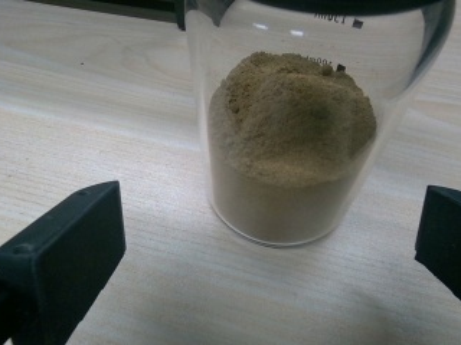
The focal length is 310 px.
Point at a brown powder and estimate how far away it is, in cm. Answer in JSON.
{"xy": [293, 122], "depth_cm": 9.4}
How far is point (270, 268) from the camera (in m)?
0.151
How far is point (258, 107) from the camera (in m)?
0.094
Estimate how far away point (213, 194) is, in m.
0.153
